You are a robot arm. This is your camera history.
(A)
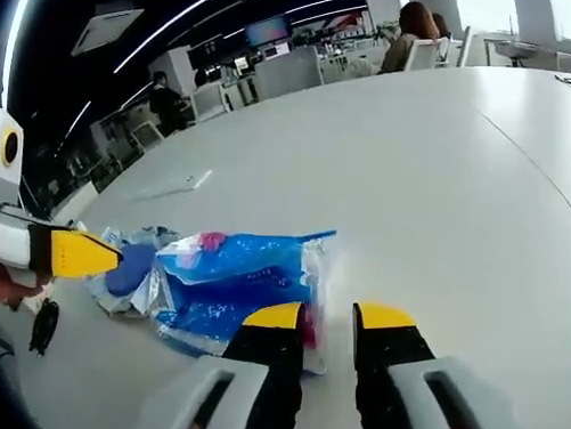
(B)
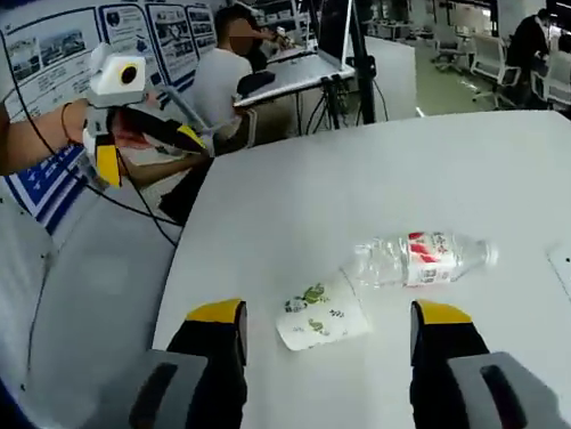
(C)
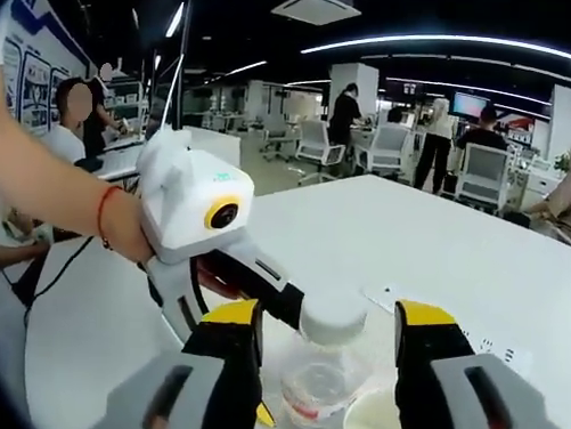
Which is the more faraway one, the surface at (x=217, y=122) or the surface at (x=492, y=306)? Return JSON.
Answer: {"value": "surface at (x=217, y=122)"}
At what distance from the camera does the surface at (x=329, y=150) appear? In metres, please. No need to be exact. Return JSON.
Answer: {"value_m": 2.89}
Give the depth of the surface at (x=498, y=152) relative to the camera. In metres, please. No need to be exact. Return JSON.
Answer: {"value_m": 1.43}
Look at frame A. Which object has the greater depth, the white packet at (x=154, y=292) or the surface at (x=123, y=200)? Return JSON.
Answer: {"value": "surface at (x=123, y=200)"}
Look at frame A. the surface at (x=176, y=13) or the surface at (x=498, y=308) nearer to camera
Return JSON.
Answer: {"value": "surface at (x=498, y=308)"}
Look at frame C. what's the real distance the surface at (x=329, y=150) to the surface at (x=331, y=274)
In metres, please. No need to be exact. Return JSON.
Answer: {"value_m": 2.70}
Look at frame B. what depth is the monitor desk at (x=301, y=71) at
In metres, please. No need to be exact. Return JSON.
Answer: {"value_m": 0.51}
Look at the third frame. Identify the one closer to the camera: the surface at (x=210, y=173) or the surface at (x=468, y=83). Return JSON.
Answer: {"value": "surface at (x=210, y=173)"}
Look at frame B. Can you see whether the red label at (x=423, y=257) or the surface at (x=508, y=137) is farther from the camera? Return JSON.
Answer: {"value": "surface at (x=508, y=137)"}
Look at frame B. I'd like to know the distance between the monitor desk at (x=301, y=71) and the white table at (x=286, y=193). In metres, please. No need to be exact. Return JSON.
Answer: {"value_m": 0.33}
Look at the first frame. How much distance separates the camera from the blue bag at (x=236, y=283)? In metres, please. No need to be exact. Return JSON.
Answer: {"value_m": 0.14}
